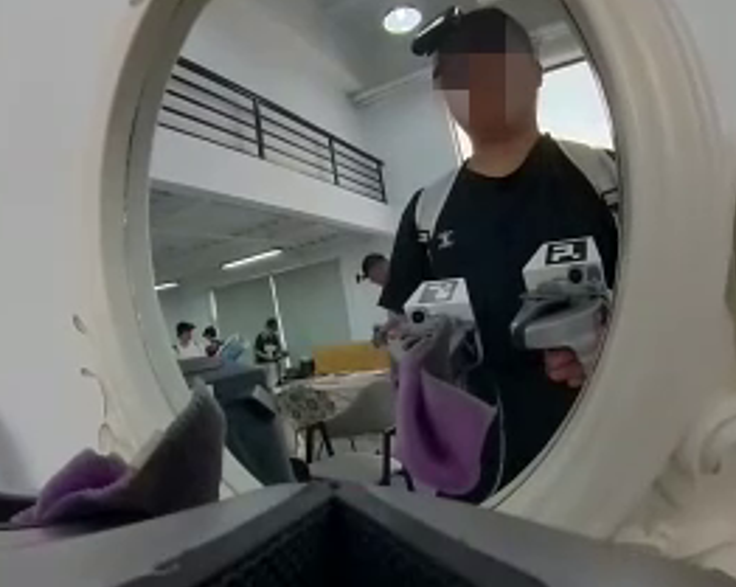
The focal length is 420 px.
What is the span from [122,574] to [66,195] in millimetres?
545

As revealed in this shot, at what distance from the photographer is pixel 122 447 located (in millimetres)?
391

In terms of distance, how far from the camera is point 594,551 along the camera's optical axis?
0.071 metres

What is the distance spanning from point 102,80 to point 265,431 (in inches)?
40.17

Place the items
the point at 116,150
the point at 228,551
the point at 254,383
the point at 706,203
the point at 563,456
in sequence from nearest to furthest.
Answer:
the point at 228,551, the point at 706,203, the point at 563,456, the point at 116,150, the point at 254,383

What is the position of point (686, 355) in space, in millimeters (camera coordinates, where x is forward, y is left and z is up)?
(179, -152, -30)

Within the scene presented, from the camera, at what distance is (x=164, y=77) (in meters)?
0.412

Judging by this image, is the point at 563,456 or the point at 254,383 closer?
the point at 563,456

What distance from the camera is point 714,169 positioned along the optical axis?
16.8cm

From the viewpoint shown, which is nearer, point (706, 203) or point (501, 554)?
point (501, 554)

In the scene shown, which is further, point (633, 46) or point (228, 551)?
point (633, 46)

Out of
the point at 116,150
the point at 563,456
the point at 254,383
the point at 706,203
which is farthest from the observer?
the point at 254,383

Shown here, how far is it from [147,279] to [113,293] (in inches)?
1.61

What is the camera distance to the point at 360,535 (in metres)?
0.092

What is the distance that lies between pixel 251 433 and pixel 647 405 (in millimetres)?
1095

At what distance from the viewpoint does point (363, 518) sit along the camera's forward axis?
91 millimetres

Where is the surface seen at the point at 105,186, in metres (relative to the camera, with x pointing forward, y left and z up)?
(0.394, 0.278, 0.113)

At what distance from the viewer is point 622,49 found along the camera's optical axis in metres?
0.182

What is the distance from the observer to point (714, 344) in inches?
6.87

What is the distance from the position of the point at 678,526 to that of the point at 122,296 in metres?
0.486

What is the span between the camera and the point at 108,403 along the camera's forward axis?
402 mm

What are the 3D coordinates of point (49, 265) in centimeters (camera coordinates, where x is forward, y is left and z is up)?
(47.7, 42.4, 3.5)

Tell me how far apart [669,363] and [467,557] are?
16.8cm
